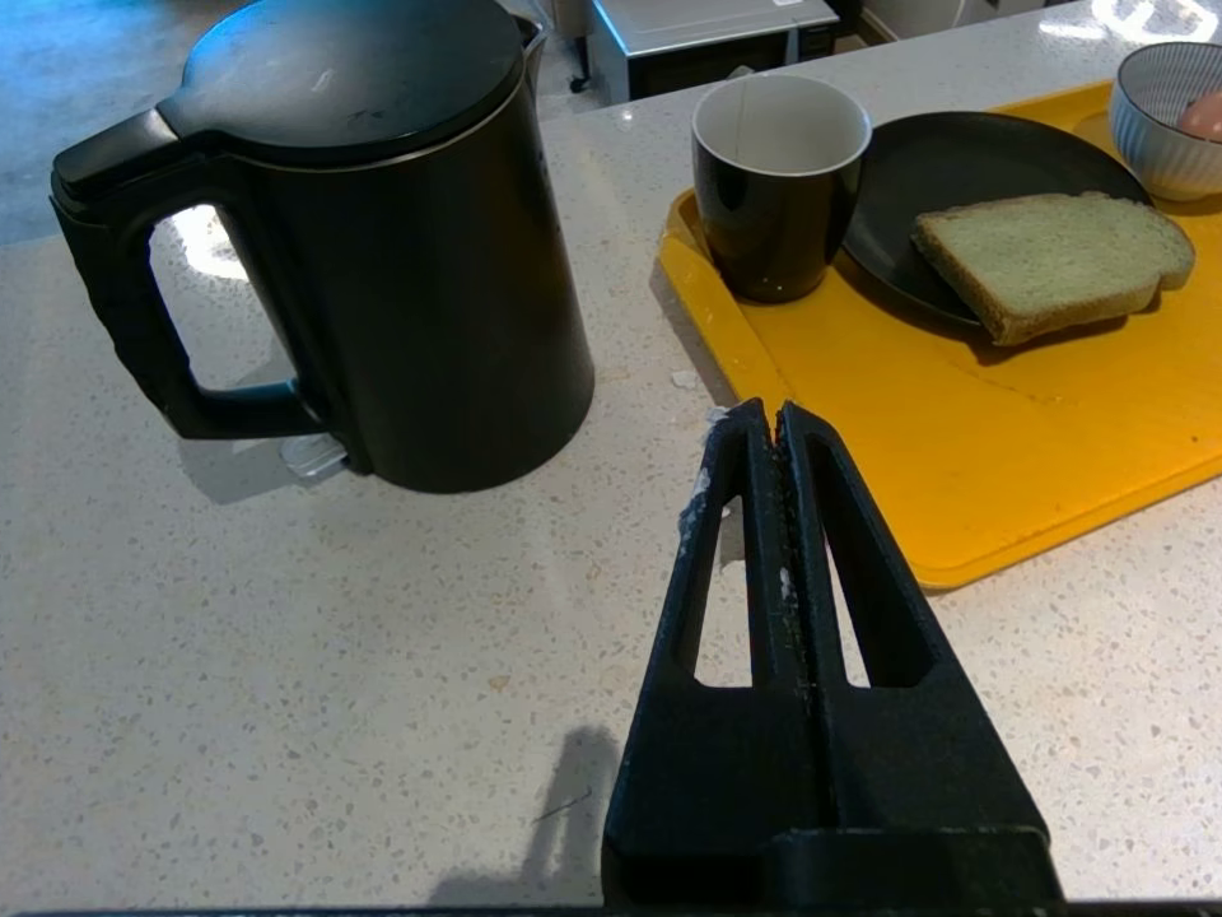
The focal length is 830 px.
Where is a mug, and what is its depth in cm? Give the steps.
Position in the image: (780, 129)
Opposite edges: (695, 169), (854, 206)
Span in the image = sqrt((854 - 695)^2 + (206 - 169)^2) = 163 px
Real span ≈ 8.3 cm
Distance = focal length * real span / span in the image = 830 * 8.3 / 163 = 42.3 cm
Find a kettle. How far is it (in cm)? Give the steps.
Position in the image: (345, 122)
Opposite edges: (87, 289), (555, 215)
Span in the image = sqrt((555 - 87)^2 + (289 - 215)^2) = 474 px
Real span ≈ 16.6 cm
Distance = focal length * real span / span in the image = 830 * 16.6 / 474 = 29.1 cm
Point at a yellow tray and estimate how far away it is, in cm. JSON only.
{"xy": [1018, 443], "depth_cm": 42.6}
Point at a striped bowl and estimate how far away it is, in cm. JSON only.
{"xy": [1188, 167], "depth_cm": 49.5}
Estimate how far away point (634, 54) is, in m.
1.714
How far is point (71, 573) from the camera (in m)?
0.376
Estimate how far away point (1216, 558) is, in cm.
39.0
